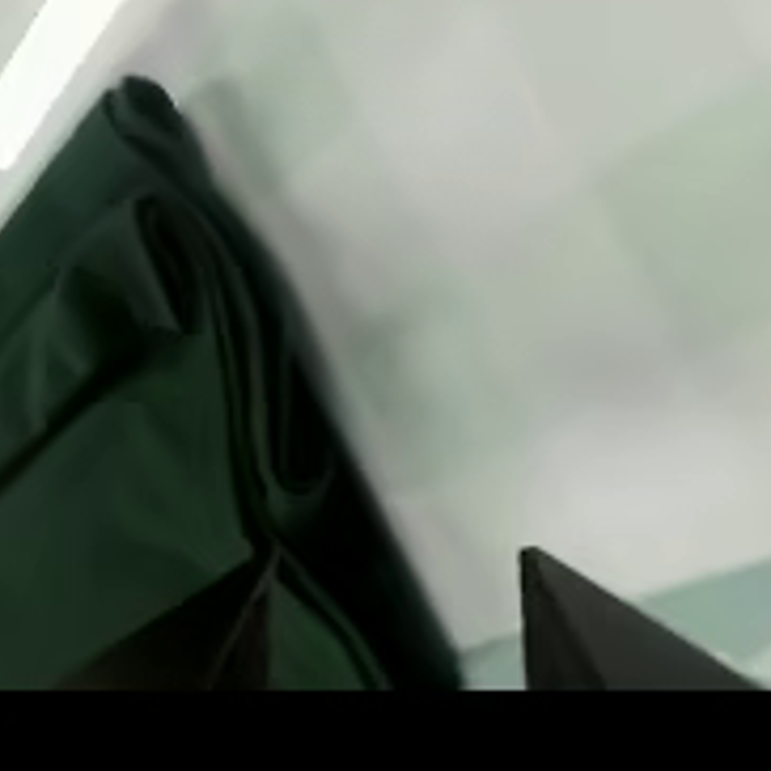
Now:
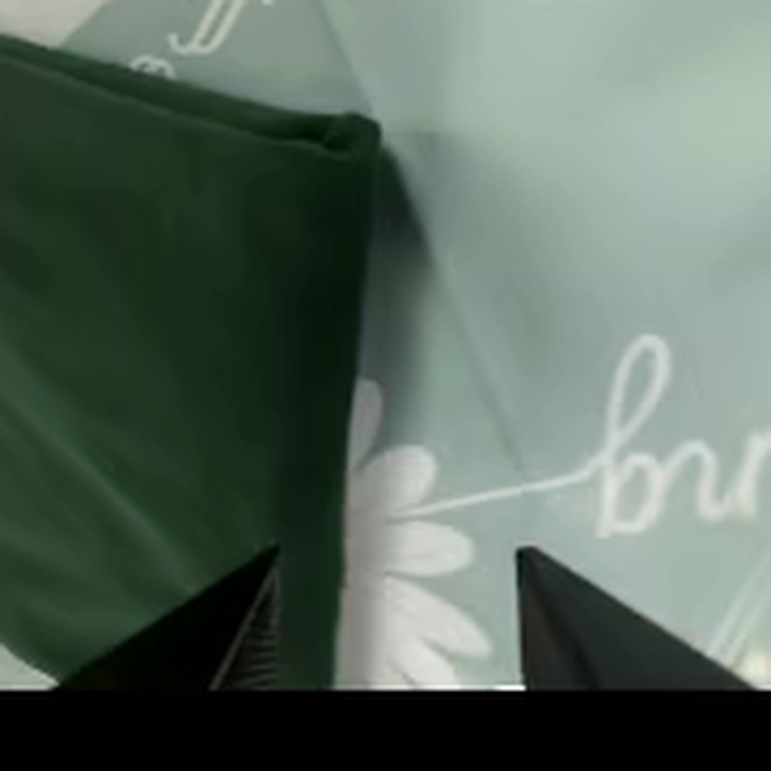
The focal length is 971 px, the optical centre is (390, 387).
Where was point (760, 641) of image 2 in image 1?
out of view
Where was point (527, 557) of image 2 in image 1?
on the gripper
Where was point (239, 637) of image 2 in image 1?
on the gripper
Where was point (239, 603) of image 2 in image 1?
on the gripper
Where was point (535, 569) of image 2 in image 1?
on the gripper
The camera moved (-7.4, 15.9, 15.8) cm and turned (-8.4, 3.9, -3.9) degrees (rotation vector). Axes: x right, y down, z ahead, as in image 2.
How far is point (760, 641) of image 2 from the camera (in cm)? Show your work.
In image 1: out of view, so can't triangulate
Estimated depth ~ 19.6 cm
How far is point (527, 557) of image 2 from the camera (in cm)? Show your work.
In image 1: it moves with the camera, so can't triangulate
Estimated depth ~ 18.9 cm
